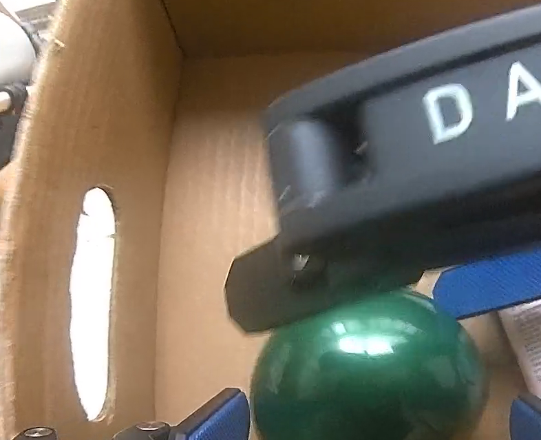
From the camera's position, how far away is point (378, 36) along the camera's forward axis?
0.739ft

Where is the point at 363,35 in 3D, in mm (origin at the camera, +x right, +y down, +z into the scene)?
(39, -85, 225)

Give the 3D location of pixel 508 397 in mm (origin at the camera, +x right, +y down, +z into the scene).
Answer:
(91, 68, 176)

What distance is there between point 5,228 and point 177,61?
0.144 m

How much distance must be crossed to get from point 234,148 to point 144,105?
0.151ft

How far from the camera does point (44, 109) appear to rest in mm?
118

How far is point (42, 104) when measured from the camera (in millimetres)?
117

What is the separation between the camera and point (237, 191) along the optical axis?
0.700ft

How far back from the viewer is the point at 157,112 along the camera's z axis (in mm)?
203

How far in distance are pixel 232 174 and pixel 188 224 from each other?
0.027 meters

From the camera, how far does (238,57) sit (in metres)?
0.234

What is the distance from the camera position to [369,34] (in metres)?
0.225

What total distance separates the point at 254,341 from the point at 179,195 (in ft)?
0.223

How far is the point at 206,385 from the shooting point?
0.631ft
